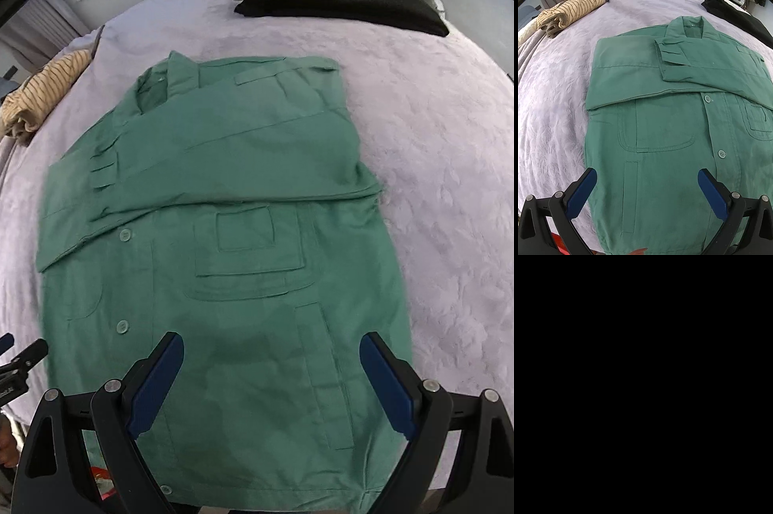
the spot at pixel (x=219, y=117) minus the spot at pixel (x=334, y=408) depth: 3.4 inches
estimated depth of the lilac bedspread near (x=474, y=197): 6.7 inches
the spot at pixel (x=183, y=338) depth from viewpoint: 8.2 inches
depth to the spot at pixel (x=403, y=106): 8.3 inches
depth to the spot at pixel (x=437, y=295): 6.7 inches
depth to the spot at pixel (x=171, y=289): 9.0 inches
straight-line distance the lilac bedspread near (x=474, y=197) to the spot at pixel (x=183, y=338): 12.6 inches
